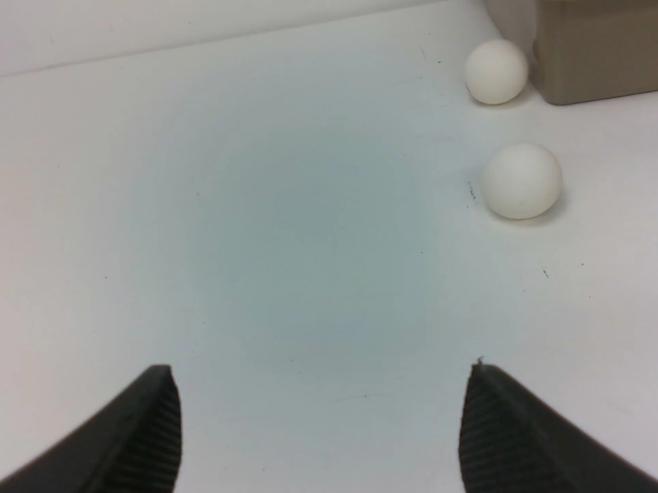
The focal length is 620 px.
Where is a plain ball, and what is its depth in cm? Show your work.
Location: (523, 168)
Endpoints: (515, 145), (529, 218)
Span in pixels = √((529 − 515)² + (218 − 145)²) = 74 px
Actual span ≈ 3.8 cm
Distance = focal length × actual span / span in pixels = 620 × 3.8 / 74 = 31.8 cm
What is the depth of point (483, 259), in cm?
31.5
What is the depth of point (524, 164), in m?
0.305
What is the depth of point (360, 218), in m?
0.355
